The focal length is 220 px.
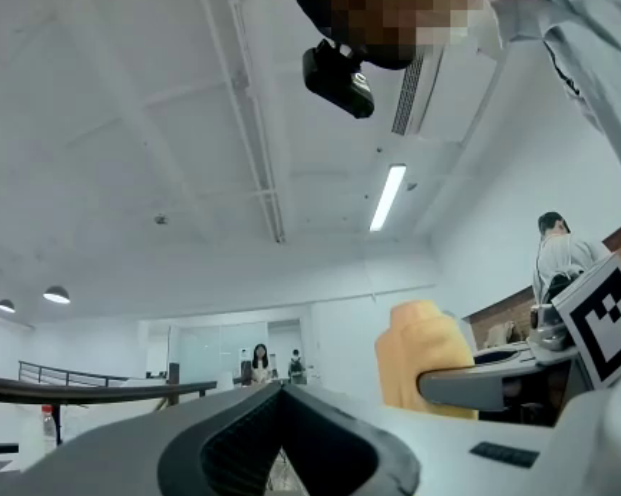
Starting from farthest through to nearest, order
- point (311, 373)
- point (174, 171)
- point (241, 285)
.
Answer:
point (311, 373) > point (241, 285) > point (174, 171)

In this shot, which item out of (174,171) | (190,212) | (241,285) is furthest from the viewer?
(241,285)

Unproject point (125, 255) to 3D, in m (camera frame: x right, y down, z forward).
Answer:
(-3.782, 0.055, 3.540)

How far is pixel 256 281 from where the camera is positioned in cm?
353.3

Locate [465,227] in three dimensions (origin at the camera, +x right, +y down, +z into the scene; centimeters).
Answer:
(250.5, -38.9, 321.9)

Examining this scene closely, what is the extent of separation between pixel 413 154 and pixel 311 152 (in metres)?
1.345

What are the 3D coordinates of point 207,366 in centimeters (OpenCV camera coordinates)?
(-249.2, 287.2, 441.5)

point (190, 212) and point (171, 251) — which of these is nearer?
point (190, 212)

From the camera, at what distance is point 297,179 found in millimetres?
2951

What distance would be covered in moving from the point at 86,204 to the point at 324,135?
12.056ft

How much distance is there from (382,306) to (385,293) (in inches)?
8.95

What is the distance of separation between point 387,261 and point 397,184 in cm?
175.8

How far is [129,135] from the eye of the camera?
6.303 feet

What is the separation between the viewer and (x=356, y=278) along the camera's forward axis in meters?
3.674

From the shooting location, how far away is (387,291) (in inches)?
142.70

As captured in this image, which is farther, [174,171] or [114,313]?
[114,313]

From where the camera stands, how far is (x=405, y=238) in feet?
13.451

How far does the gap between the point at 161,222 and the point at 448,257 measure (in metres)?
4.447

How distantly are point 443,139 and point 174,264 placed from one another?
438.3cm

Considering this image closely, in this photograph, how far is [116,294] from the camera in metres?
3.184

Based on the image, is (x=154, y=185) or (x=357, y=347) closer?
(x=154, y=185)

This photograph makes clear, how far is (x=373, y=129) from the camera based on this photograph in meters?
2.436

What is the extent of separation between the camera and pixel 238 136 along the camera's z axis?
2352mm
